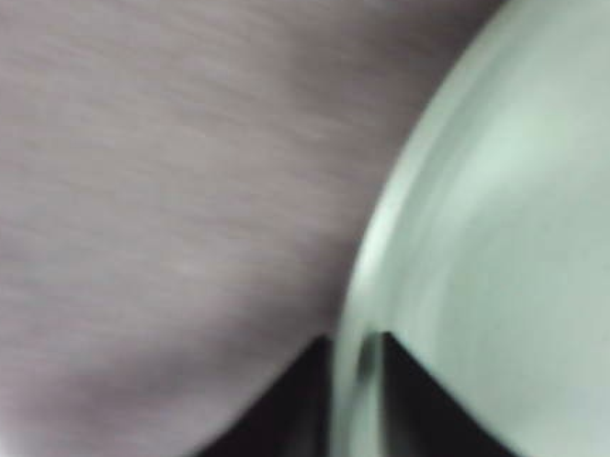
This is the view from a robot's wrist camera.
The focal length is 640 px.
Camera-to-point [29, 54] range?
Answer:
Maybe 12.8 centimeters.
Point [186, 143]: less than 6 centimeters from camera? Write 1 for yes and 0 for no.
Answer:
0
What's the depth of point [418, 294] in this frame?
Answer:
That's 13.8 centimeters.
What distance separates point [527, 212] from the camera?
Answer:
14.2 centimeters.
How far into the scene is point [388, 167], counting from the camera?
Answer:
Depth: 13.9 centimeters.
